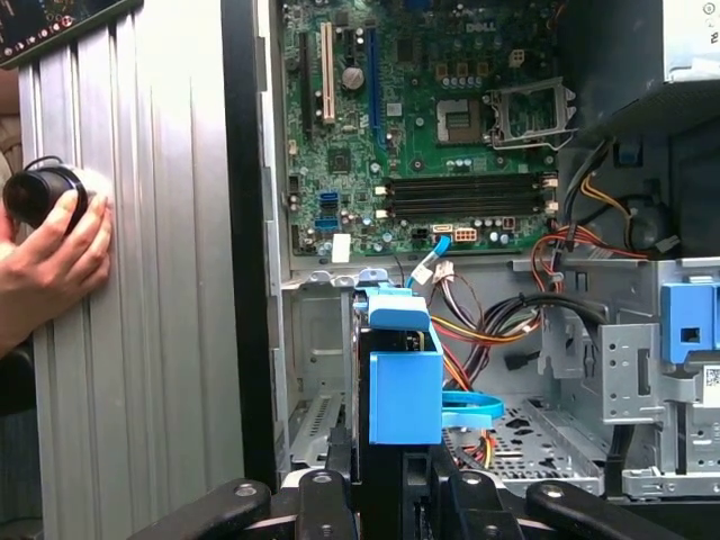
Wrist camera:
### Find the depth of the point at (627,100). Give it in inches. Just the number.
11.8

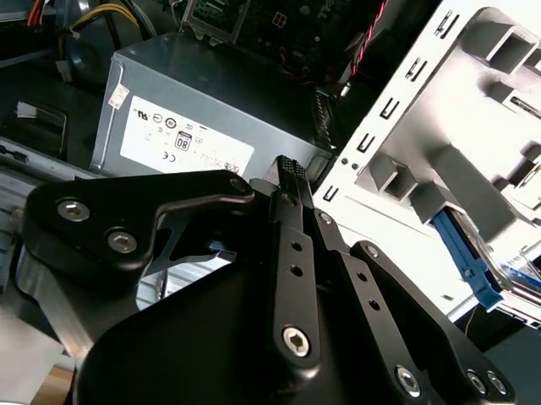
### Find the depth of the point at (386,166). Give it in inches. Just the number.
14.1

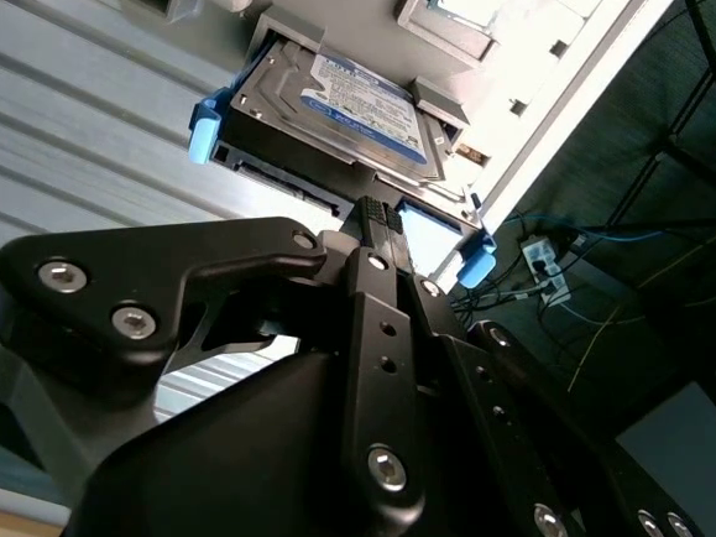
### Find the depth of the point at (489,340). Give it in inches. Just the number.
4.6

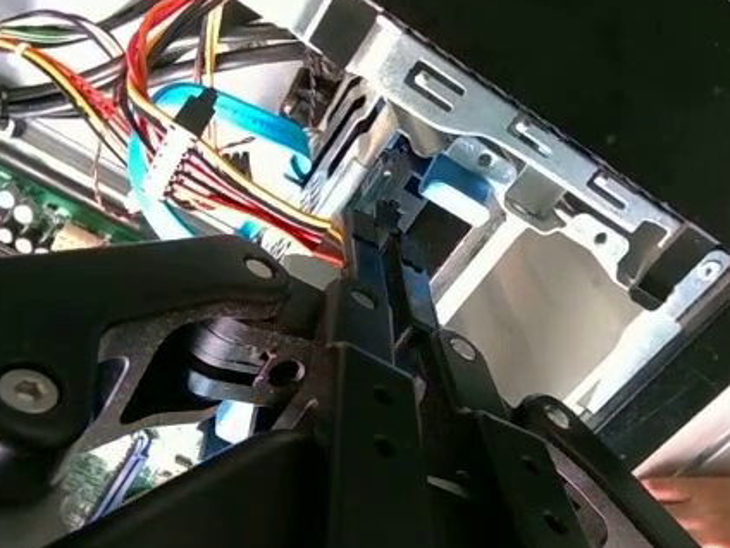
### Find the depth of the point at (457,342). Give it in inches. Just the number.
5.0

